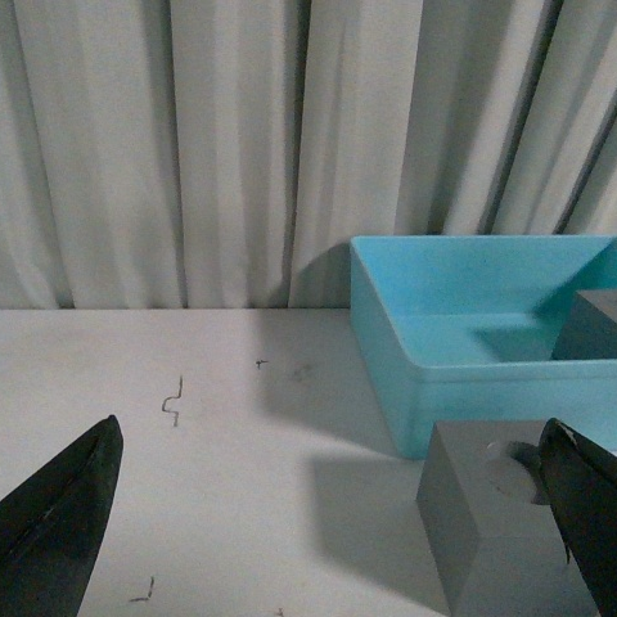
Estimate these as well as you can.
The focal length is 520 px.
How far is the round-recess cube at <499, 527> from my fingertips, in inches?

approx. 8.8 in

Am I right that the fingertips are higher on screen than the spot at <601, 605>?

yes

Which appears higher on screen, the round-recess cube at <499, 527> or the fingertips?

the fingertips

